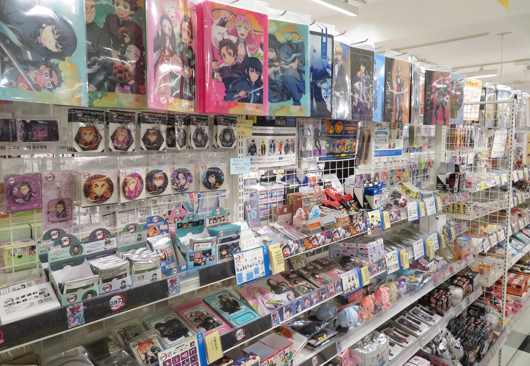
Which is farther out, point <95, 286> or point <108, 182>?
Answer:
Point <108, 182>.
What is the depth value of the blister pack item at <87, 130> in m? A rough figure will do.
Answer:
1.16 metres.
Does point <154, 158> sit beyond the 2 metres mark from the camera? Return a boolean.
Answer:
False
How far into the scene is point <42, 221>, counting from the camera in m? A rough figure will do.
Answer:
1.15 metres.
